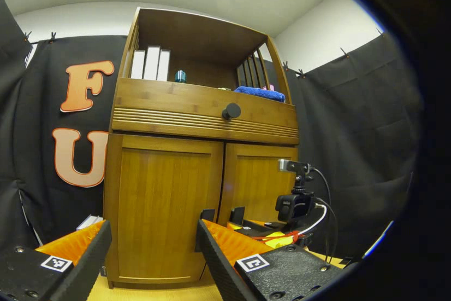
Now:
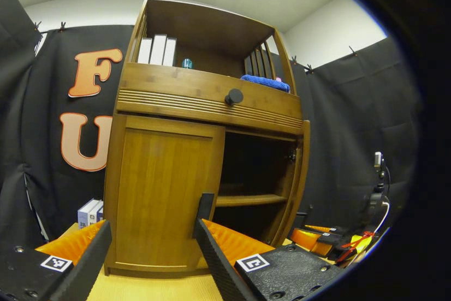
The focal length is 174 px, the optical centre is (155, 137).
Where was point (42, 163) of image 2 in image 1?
[36, 179]
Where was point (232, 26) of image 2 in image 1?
[225, 35]
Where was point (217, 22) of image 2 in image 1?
[209, 32]
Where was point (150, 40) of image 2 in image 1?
[143, 53]
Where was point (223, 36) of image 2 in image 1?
[216, 45]
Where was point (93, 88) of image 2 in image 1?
[85, 102]
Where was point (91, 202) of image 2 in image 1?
[89, 218]
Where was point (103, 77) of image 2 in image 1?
[95, 91]
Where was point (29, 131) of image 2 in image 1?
[22, 146]
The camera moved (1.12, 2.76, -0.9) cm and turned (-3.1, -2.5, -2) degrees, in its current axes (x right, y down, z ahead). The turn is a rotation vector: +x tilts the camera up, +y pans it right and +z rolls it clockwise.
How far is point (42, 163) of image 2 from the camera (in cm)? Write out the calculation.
Same point in image 1: (36, 179)
Lens distortion: too large to triangulate
Estimated depth ≈ 79.7 cm
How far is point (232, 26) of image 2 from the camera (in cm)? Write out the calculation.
Same point in image 1: (225, 35)
Lens distortion: too large to triangulate
Estimated depth ≈ 59.9 cm
